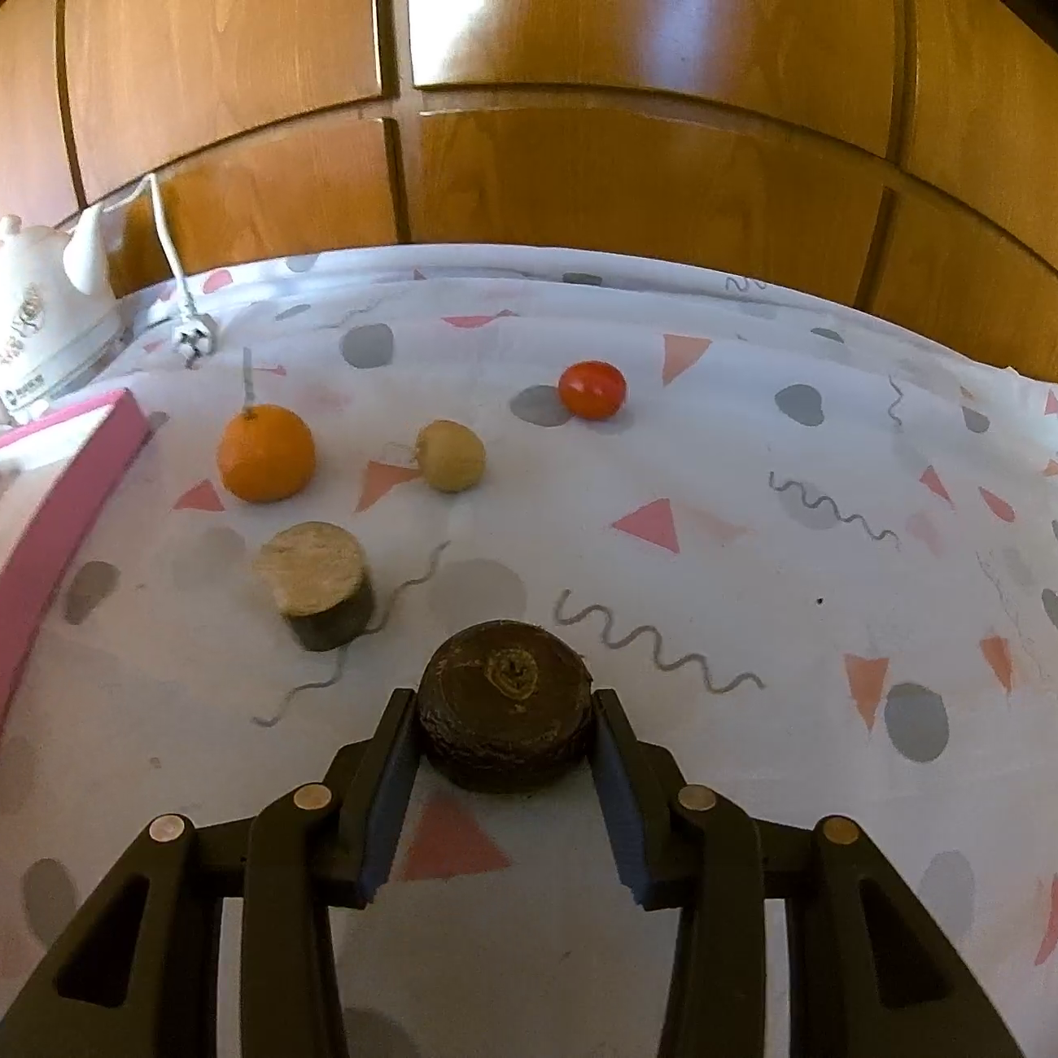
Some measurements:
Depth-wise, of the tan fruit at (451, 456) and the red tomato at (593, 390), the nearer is the tan fruit.
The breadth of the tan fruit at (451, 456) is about 2.7 centimetres.
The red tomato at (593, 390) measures 3.1 centimetres across.
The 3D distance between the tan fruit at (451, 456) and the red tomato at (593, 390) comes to 7.6 centimetres.
